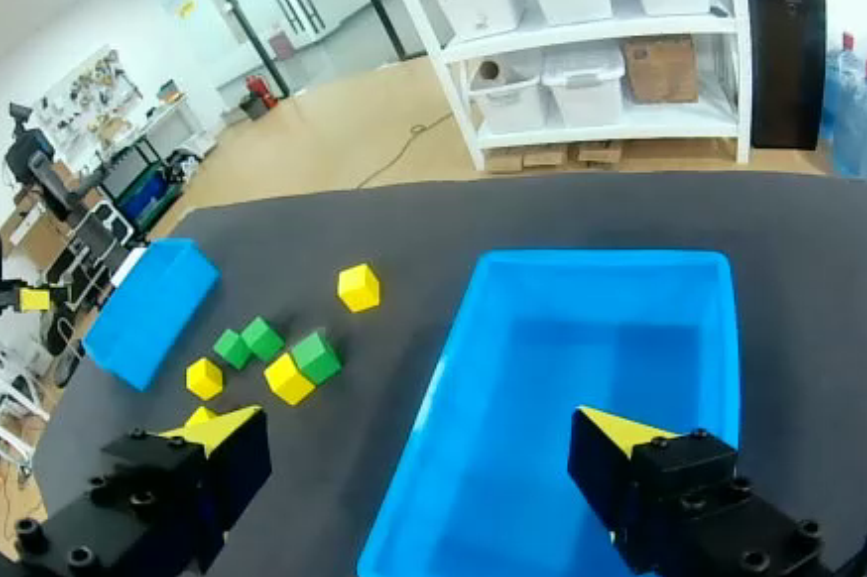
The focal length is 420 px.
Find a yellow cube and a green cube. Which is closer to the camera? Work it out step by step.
Yellow cube: at (356, 282), depth ≈ 39.7 cm
Green cube: at (316, 359), depth ≈ 35.3 cm
Depths: 35.3 < 39.7
Answer: green cube
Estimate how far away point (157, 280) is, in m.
0.62
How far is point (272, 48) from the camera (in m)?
3.60
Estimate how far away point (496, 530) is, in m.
0.23
